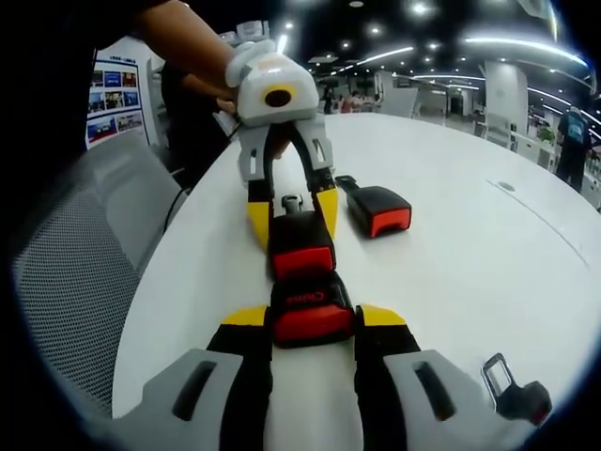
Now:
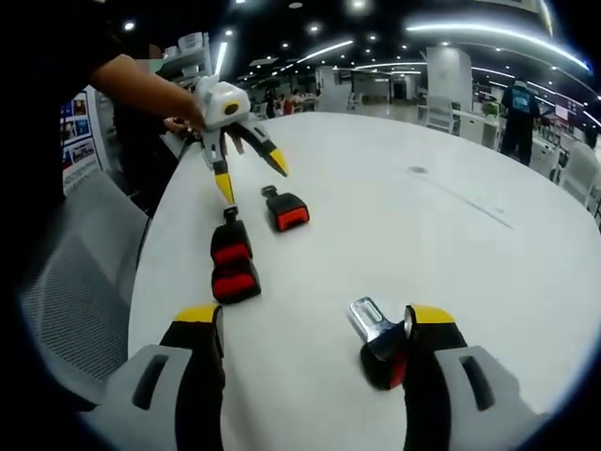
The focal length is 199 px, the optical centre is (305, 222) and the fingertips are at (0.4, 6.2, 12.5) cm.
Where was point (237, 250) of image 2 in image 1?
[314, 256]
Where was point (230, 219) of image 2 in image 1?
[290, 209]
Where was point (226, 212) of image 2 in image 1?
[285, 201]
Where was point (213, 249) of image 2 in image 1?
[273, 248]
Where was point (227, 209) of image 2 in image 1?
[286, 197]
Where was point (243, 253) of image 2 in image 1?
[325, 261]
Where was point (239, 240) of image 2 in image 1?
[317, 241]
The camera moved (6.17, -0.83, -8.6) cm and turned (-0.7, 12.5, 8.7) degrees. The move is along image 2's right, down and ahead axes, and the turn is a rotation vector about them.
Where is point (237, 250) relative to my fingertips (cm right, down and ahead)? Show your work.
Match in image 1: (314, 256)
Lens distortion: too large to triangulate
Depth: about 22.5 cm
Right of the camera: about -8.2 cm
Down from the camera: about 3.4 cm
From the fingertips = (right, down, depth) - fingertips = (-8.2, 3.4, 22.5) - (0.4, 6.2, 12.5) = (-8.6, -2.8, 10.0) cm
Would closing now pinch that exact spot? no
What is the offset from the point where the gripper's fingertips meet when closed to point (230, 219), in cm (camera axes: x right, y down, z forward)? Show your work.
Match in image 1: (290, 209)
Lens distortion: too large to triangulate
Depth: about 32.2 cm
Right of the camera: about -12.8 cm
Down from the camera: about -0.4 cm
From the fingertips = (right, down, depth) - fingertips = (-12.8, -0.4, 32.2) - (0.4, 6.2, 12.5) = (-13.2, -6.6, 19.7) cm
Would closing now pinch that exact spot? no
